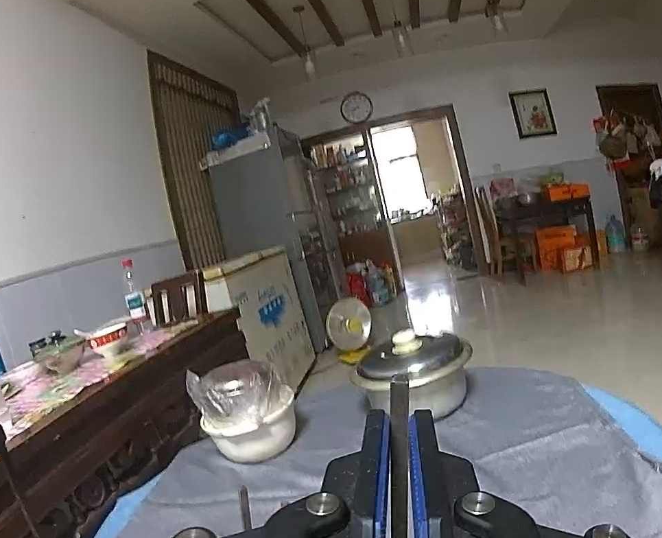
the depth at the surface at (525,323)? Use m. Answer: 2.71 metres
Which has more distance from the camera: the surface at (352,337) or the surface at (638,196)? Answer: the surface at (638,196)
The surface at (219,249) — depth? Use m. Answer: 3.30 metres
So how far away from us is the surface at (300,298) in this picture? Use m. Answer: 3.13 metres
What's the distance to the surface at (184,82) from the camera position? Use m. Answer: 3.15 metres
